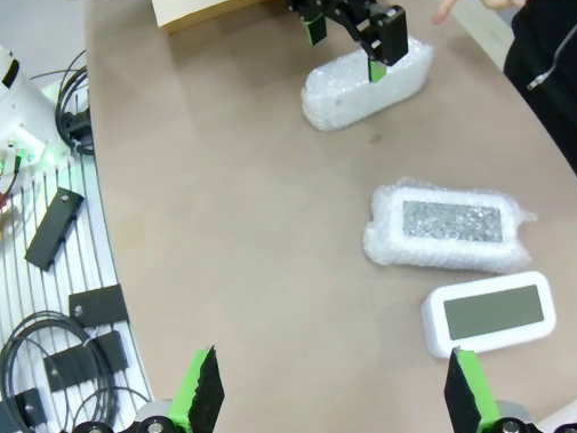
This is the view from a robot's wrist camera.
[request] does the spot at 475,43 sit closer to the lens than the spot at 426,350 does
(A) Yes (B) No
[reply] (B) No
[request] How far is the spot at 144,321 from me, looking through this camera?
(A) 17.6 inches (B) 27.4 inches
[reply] (A) 17.6 inches
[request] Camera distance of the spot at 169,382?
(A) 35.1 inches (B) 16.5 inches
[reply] (B) 16.5 inches
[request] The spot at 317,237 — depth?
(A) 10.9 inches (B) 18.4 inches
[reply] (B) 18.4 inches
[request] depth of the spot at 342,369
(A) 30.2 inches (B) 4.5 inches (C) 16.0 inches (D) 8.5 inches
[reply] (C) 16.0 inches
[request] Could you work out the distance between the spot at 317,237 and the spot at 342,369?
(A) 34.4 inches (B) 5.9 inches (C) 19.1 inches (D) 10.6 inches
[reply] (B) 5.9 inches
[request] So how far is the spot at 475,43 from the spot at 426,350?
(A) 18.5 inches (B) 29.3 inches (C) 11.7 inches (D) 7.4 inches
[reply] (A) 18.5 inches
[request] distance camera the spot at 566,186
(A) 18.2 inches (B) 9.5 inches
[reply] (A) 18.2 inches
